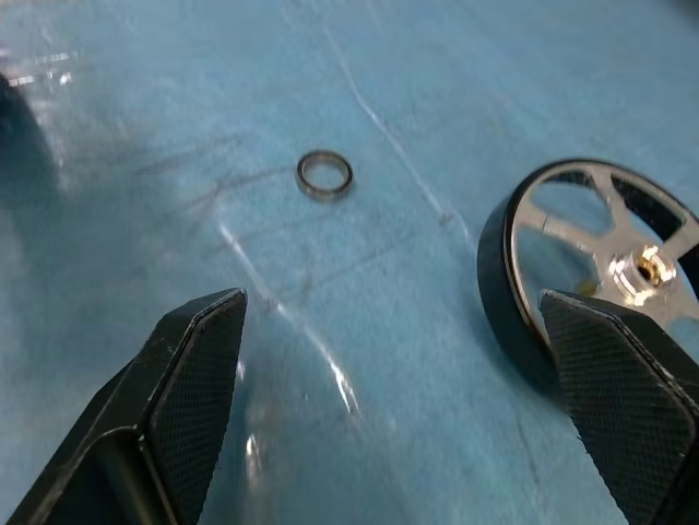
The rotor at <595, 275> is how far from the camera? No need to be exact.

The picture puts the rotor at <595, 275> at a depth of 13 centimeters.

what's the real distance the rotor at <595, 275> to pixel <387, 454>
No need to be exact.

Going straight from the rotor at <595, 275> to pixel <387, 454> covers 8 centimeters.

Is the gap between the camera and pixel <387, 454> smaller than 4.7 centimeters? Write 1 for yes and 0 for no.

0

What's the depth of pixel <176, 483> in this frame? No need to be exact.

By my estimate, pixel <176, 483> is 6 centimeters from the camera.

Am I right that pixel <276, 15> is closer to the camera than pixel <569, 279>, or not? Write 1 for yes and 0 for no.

0

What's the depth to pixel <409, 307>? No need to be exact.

Pixel <409, 307> appears at a camera distance of 13 centimeters.

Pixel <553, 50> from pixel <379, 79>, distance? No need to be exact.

Pixel <379, 79> lies at a distance from pixel <553, 50> of about 11 centimeters.

